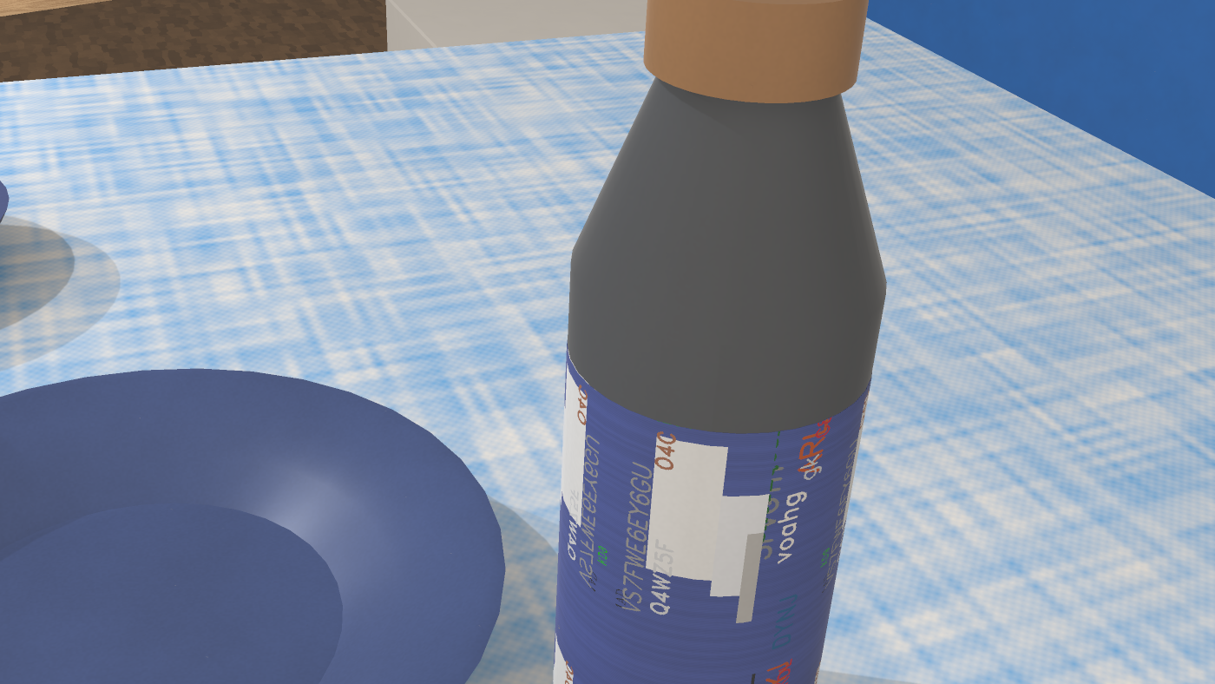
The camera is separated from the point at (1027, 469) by 0.335 meters.
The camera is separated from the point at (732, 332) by 0.179 meters.
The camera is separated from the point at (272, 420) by 0.310 meters.
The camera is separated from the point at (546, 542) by 0.300 meters.
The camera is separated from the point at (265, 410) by 0.312 meters.
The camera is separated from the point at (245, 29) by 3.608 meters.
